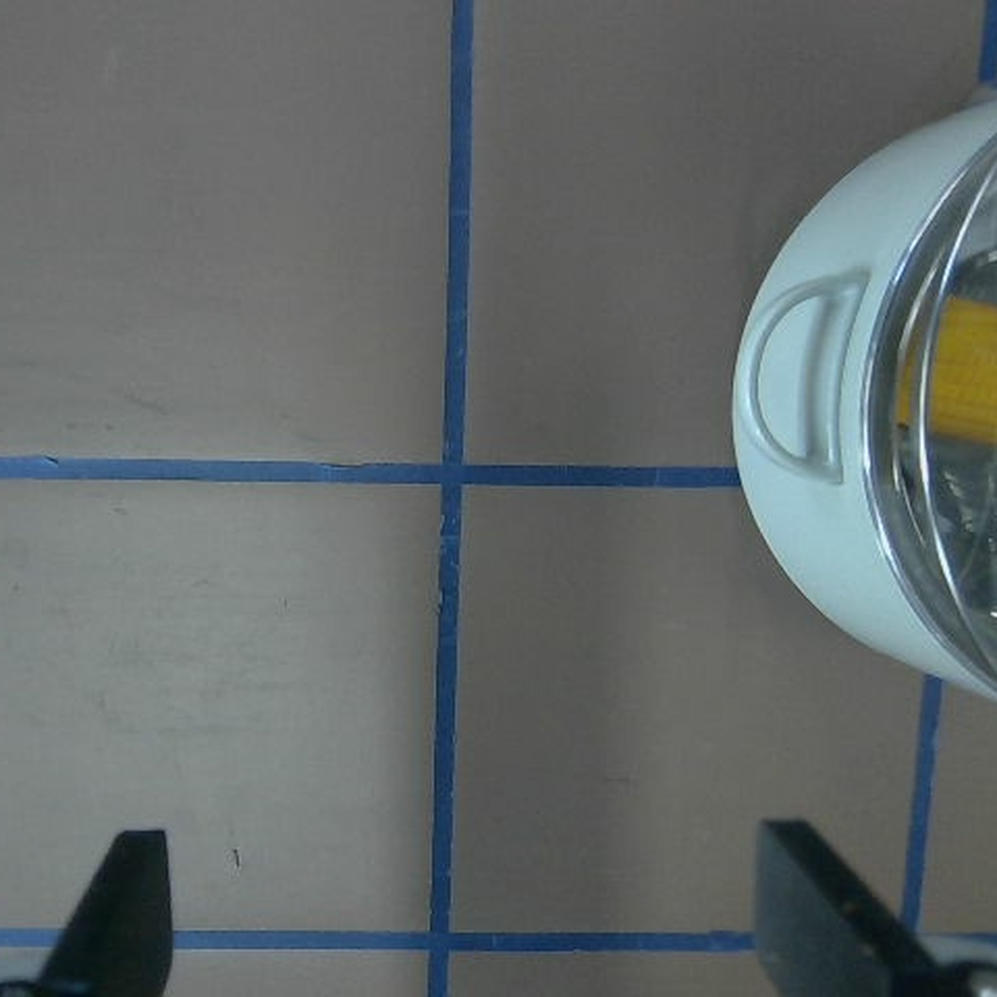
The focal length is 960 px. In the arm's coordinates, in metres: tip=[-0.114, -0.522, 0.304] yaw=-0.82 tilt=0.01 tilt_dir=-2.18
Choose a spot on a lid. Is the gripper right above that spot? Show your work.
Lid: pixel (962, 389)
Going straight down, the gripper lands at: (404, 550)
Gap right in the image ≈ 0.211 m
Gap up in the image ≈ 0.075 m
Image right, in the arm's axes = (cos(yaw), sin(yaw)) = (cos(-0.82), sin(-0.82)) = (0.682, -0.731)
Image up, in the arm's axes = (-sin(yaw), cos(yaw)) = (0.731, 0.682)
Move = gap right × image right + gap up × image up = 0.211 × (0.682, -0.731) + 0.075 × (0.731, 0.682) = (0.199, -0.103) m
Target = tip + move = (-0.114, -0.522) + (0.199, -0.103) = (0.085, -0.625) m
Distance to move = √(0.199² + (-0.103)²) = 0.224 m
Lined up (within 0.02 m)? 0.224 ≥ 0.02, so no
